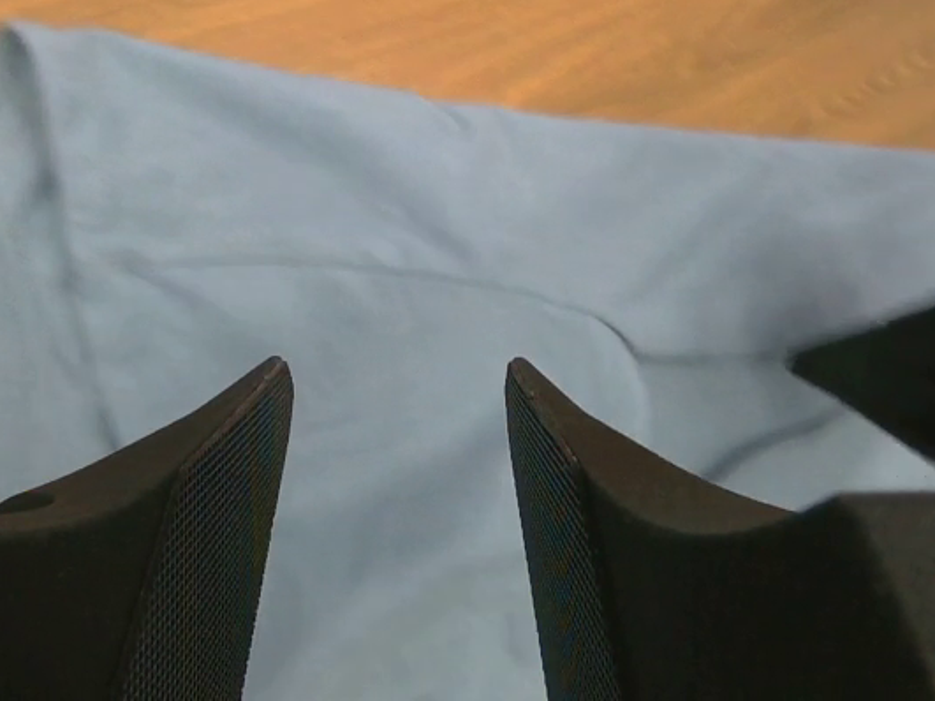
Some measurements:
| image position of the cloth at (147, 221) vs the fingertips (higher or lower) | higher |
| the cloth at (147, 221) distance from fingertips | 142mm |
